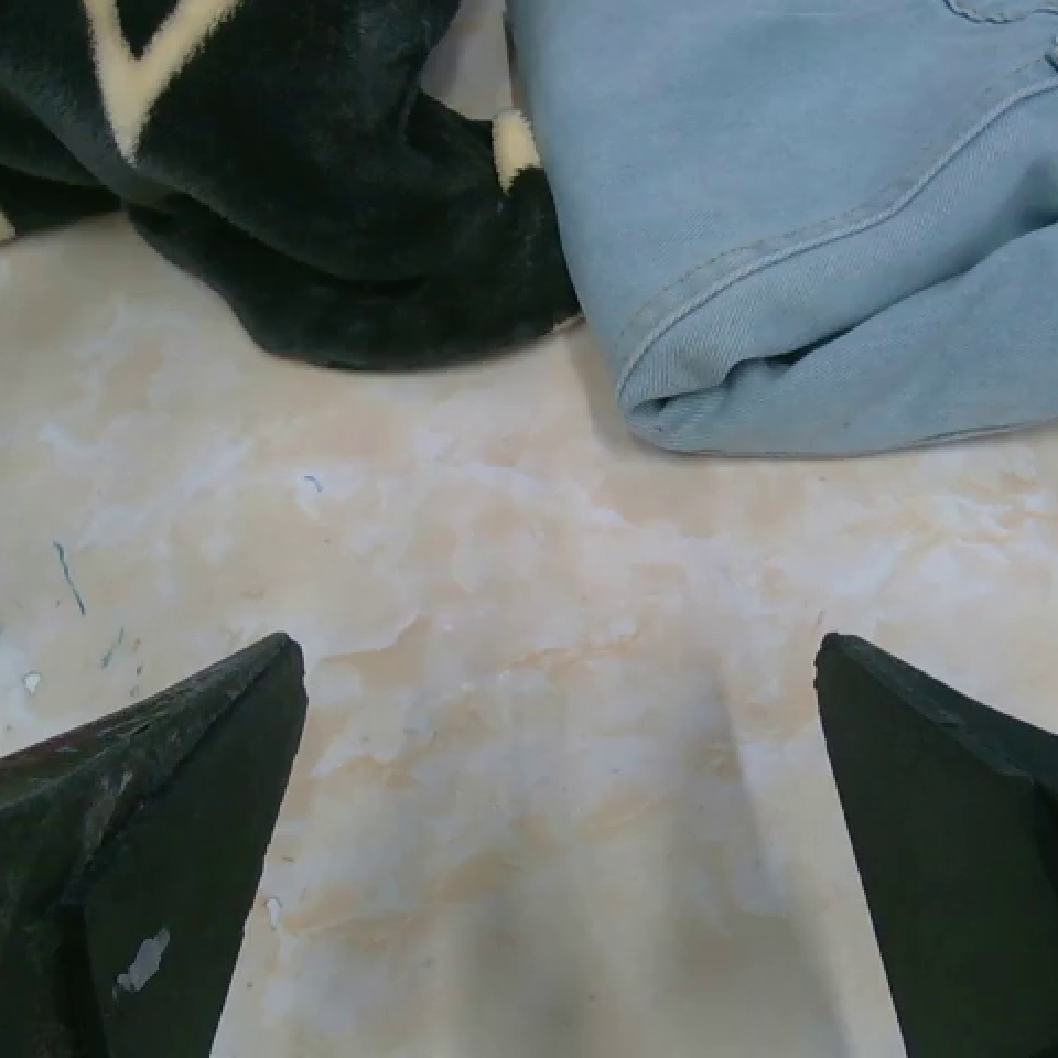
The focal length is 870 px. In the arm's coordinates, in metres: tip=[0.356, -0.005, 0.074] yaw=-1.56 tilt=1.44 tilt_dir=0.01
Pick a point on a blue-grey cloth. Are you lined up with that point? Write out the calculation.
Blue-grey cloth: at (865, 225)
Spot straight below the gripper: (569, 762)
Offset right in the image ~ 0.077 m
Offset up in the image ~ 0.128 m
Image right, in the arm's axes = (cos(yaw), sin(yaw)) = (cos(-1.56), sin(-1.56)) = (0.011, -1.000)
Image up, in the arm's axes = (-sin(yaw), cos(yaw)) = (1.000, 0.011)
Move = offset right * image right + offset up * image up = 0.077 * (0.011, -1.000) + 0.128 * (1.000, 0.011) = (0.129, -0.076) m
Goal = tip + move = (0.356, -0.005) + (0.129, -0.076) = (0.485, -0.081) m
Length of the move = sqrt(0.129**2 + (-0.076)**2) = 0.150 m
Lined up (within 0.02 m)? 0.150 >= 0.02, so no
